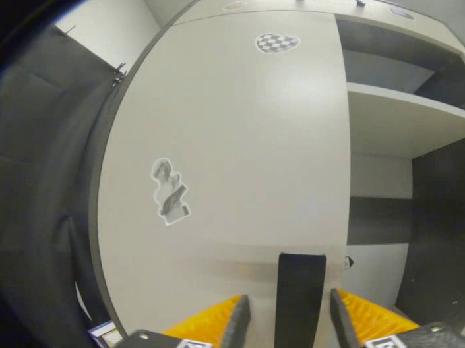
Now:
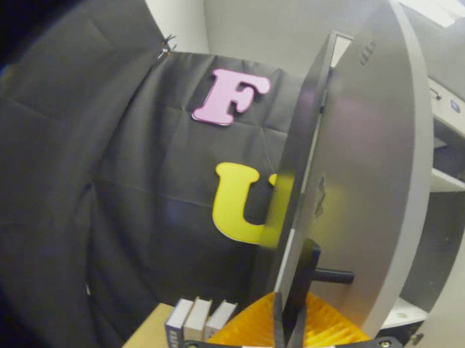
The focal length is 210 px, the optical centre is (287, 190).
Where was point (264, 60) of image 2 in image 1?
hidden
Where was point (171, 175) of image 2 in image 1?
hidden
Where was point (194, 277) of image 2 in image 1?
hidden
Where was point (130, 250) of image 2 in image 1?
hidden
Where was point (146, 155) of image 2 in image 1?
hidden
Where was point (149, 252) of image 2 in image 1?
hidden
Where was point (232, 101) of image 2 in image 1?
hidden
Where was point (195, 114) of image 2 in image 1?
hidden
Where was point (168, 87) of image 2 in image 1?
hidden
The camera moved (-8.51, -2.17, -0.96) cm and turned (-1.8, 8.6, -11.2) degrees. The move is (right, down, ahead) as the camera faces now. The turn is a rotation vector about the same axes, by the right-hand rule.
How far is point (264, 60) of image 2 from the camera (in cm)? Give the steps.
Same point in image 1: hidden, so can't triangulate
Depth by eye ~ 76.2 cm
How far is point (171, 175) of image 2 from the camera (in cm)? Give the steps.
Same point in image 1: hidden, so can't triangulate
Depth by eye ~ 62.4 cm
